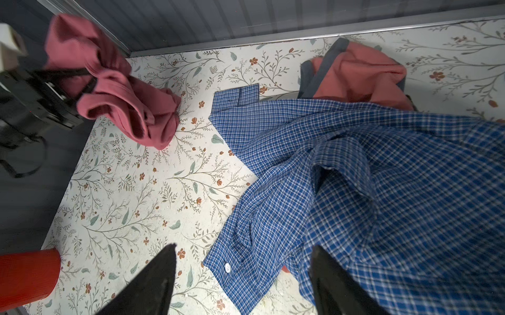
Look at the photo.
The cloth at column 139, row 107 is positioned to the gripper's left.
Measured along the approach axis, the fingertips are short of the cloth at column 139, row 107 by 23.4 centimeters.
